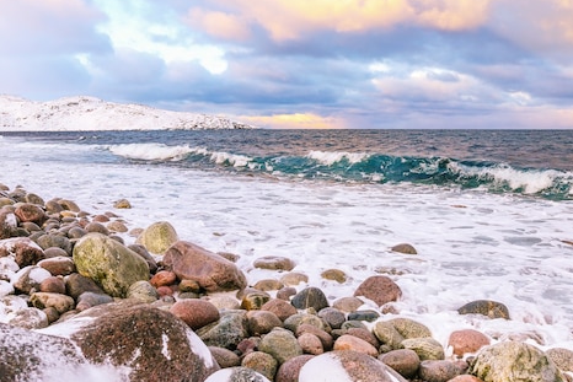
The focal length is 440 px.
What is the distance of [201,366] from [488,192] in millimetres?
13103

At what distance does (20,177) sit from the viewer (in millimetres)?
13609

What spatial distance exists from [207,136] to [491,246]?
176ft

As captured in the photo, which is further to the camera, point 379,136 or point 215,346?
point 379,136

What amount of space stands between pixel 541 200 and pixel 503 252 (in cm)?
643

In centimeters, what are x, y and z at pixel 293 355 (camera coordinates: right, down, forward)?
(4, 114, 307)

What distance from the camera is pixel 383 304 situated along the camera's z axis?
4540 mm

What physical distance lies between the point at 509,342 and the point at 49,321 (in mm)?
3423

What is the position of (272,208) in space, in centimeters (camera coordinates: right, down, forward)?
(-32, 37, 957)

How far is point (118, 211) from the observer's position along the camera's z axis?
8598 mm

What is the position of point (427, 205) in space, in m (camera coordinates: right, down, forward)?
(3.30, 0.35, 10.63)

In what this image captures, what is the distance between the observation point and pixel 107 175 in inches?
607

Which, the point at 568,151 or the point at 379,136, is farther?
the point at 379,136

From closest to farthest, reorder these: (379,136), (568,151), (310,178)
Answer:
(310,178) < (568,151) < (379,136)

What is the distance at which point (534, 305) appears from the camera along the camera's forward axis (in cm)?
455

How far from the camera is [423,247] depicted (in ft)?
21.9

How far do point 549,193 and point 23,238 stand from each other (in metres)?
13.6

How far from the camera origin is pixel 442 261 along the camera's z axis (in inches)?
237

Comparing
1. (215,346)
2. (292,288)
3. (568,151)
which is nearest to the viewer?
(215,346)

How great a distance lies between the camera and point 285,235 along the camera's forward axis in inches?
280

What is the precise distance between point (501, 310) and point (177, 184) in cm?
1046

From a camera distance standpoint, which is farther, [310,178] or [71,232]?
[310,178]

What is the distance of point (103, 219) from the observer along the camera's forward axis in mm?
7364
